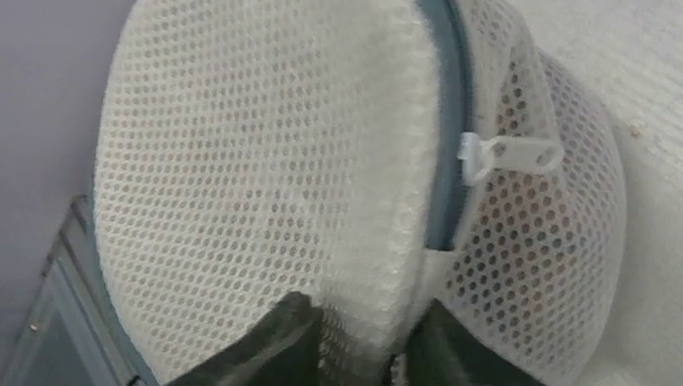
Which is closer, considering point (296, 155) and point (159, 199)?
point (296, 155)

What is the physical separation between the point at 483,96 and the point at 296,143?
0.053m

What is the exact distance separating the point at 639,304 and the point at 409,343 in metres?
0.129

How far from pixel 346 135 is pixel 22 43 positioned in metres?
0.354

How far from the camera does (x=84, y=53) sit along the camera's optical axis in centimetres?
43.4

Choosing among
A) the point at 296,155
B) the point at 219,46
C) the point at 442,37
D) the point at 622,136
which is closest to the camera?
the point at 442,37

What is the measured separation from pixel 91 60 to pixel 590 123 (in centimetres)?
37.4

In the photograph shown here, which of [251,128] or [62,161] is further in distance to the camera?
[62,161]

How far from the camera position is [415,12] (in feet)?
0.381

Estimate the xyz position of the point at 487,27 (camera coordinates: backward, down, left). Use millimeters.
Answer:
(-133, -37, -33)

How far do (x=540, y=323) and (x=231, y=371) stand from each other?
0.107 metres

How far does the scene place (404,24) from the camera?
117 mm

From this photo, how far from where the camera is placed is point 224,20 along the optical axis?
0.173 metres

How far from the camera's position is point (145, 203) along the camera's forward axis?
192 mm

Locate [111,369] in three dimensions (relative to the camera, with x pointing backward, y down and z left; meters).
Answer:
(-0.440, 0.133, 0.172)

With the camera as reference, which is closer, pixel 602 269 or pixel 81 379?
pixel 602 269

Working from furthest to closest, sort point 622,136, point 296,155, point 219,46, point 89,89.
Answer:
point 89,89 → point 622,136 → point 219,46 → point 296,155

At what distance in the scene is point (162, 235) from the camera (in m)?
0.185

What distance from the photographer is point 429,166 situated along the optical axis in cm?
11.3

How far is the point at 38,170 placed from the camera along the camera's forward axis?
0.467 m

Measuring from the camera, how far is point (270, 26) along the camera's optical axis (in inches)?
6.27

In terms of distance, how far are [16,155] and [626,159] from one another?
0.420 m

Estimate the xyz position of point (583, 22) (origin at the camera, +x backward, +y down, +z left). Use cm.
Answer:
(-23.6, -6.9, -9.8)
